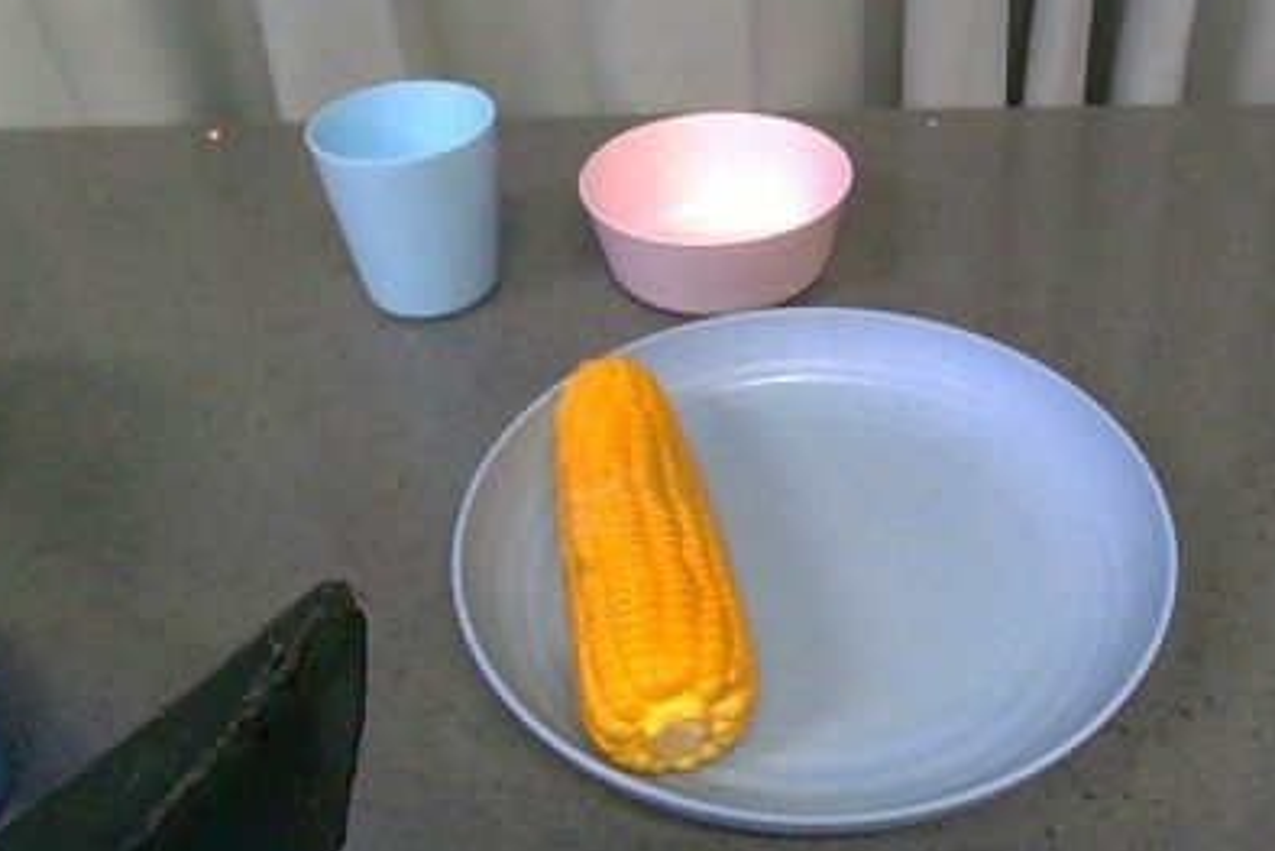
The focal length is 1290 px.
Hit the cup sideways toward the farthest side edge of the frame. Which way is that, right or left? right
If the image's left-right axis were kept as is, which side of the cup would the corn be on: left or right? right
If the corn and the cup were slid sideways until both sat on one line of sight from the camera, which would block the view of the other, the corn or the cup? the corn
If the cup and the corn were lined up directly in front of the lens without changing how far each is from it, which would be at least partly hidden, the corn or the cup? the cup
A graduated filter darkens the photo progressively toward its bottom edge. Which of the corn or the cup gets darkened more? the corn
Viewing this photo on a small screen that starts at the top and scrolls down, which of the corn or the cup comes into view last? the corn
